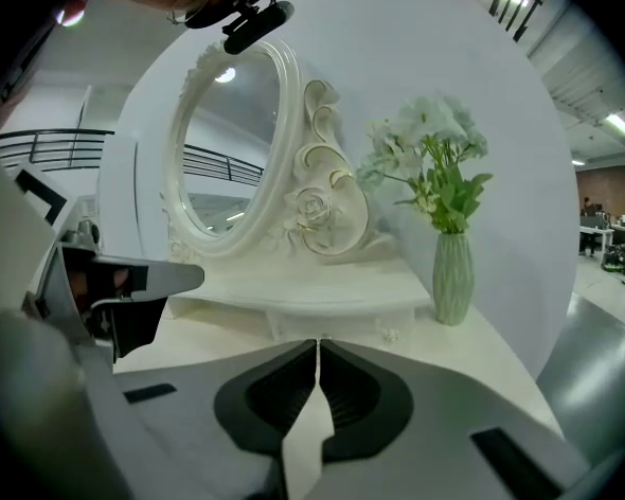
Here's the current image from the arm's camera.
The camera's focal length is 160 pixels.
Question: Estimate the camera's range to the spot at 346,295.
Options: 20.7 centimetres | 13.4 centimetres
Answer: 13.4 centimetres

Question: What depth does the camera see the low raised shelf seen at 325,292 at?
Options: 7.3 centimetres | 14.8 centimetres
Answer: 14.8 centimetres

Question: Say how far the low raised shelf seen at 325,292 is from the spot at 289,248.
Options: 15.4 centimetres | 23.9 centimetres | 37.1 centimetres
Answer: 15.4 centimetres

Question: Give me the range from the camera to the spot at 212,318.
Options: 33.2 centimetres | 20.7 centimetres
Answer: 33.2 centimetres

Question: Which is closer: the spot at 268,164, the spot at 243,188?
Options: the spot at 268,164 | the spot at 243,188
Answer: the spot at 268,164

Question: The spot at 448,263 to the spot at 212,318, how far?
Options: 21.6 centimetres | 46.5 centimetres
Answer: 46.5 centimetres

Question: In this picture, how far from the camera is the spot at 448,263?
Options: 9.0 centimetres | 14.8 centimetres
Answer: 14.8 centimetres

